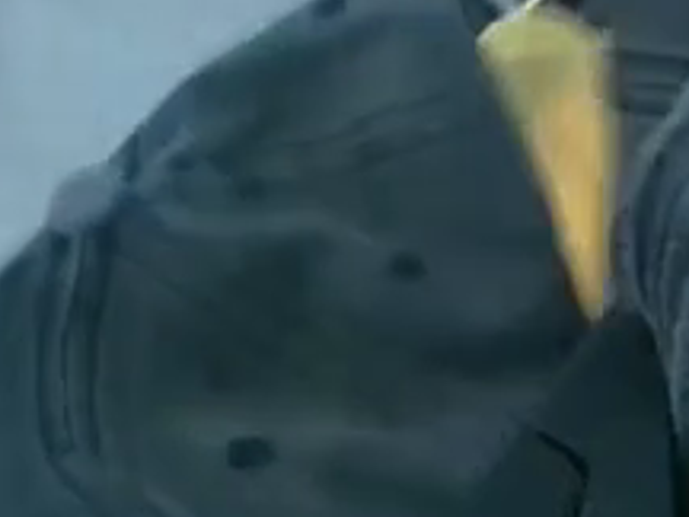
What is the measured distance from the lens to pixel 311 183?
245 millimetres

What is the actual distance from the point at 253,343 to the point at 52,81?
4.118 feet

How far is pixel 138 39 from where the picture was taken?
1.415m

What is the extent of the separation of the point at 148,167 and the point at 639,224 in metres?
0.164

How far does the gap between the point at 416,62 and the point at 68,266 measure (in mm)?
86

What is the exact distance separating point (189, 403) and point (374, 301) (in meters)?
0.044

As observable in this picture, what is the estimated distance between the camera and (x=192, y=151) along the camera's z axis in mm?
241

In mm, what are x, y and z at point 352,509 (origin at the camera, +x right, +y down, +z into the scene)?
(3, 50, 220)

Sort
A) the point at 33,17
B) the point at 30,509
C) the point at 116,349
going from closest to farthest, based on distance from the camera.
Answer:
1. the point at 30,509
2. the point at 116,349
3. the point at 33,17

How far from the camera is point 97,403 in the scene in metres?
0.225

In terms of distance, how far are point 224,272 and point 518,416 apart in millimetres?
72

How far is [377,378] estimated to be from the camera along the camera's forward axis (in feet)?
0.787

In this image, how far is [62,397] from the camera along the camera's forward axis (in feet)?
0.727

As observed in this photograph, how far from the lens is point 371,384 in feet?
0.787

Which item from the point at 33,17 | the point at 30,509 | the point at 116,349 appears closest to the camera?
the point at 30,509

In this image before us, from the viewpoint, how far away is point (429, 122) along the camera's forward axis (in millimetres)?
241

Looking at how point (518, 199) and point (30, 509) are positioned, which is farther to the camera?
point (518, 199)

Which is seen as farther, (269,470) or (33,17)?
(33,17)

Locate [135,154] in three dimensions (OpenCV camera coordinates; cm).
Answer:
(-4.4, -2.3, 23.9)

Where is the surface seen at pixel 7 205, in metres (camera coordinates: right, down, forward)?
(-0.400, -0.069, 1.369)

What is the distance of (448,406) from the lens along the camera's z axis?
0.237m

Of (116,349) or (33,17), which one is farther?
(33,17)
